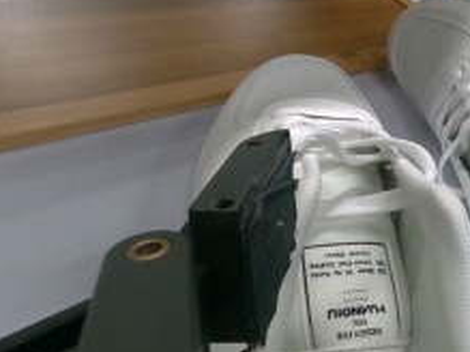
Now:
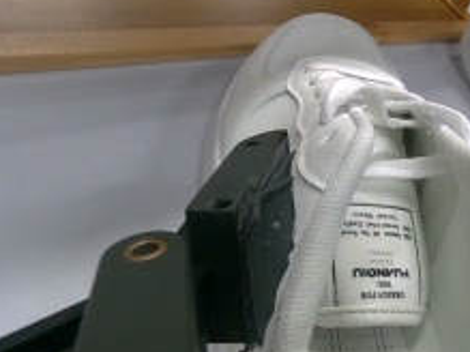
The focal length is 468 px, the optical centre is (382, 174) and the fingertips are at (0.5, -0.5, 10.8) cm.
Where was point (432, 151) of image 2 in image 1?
[396, 184]
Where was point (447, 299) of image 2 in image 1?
[426, 328]
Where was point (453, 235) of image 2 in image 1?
[425, 264]
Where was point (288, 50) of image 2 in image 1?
[257, 97]
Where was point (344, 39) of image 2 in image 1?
[313, 78]
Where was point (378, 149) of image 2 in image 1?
[346, 186]
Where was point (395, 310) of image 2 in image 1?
[374, 346]
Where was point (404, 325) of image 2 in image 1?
out of view
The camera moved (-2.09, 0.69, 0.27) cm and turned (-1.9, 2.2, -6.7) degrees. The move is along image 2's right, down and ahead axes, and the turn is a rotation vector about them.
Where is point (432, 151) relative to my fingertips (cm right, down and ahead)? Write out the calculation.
In image 1: (396, 184)
Lens distortion: small
Corrected for the turn = (396, 184) rotated by (1.9, -2.2, 6.7) degrees = (378, 169)
Shift in x = 378 − 432 = -54 px
Pixels from centre = 378 − 382 = -4 px
Depth = (focal length × move right − pixels from centre × move ahead) ÷ shift = (468 × (-2.09) − (-4) × 0.27) ÷ (-54) = (-978.12 − (-1.08)) ÷ (-54) = -977.04 ÷ (-54) = 18.1 cm
Right of the camera = (x − centre x) × depth ÷ focal length = (432 − 382) × 18.1 ÷ 468 = 1.9 cm
Down from the camera = (y − centre y) × depth ÷ focal length = (151 − 174) × 18.1 ÷ 468 = -0.9 cm
From the fingertips = (right, down, depth) − fingertips = (1.9, -0.9, 18.1) − (0.5, -0.5, 10.8) = (1.4, -0.4, 7.3) cm
Would the fingertips close on that exact spot? no
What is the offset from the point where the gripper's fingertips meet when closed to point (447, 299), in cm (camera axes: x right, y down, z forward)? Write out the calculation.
In image 1: (426, 328)
Lens distortion: small
Corrected for the turn = (426, 328) rotated by (1.9, -2.2, 6.7) degrees = (390, 314)
Shift in x = 390 − 447 = -57 px
Pixels from centre = 390 − 382 = 8 px
Depth = (focal length × move right − pixels from centre × move ahead) ÷ shift = (468 × (-2.09) − 8 × 0.27) ÷ (-57) = (-978.12 − 2.16) ÷ (-57) = -980.28 ÷ (-57) = 17.2 cm
Right of the camera = (x − centre x) × depth ÷ focal length = (447 − 382) × 17.2 ÷ 468 = 2.4 cm
Down from the camera = (y − centre y) × depth ÷ focal length = (299 − 174) × 17.2 ÷ 468 = 4.6 cm
From the fingertips = (right, down, depth) − fingertips = (2.4, 4.6, 17.2) − (0.5, -0.5, 10.8) = (1.9, 5.1, 6.4) cm
Would the fingertips close on that exact spot? no
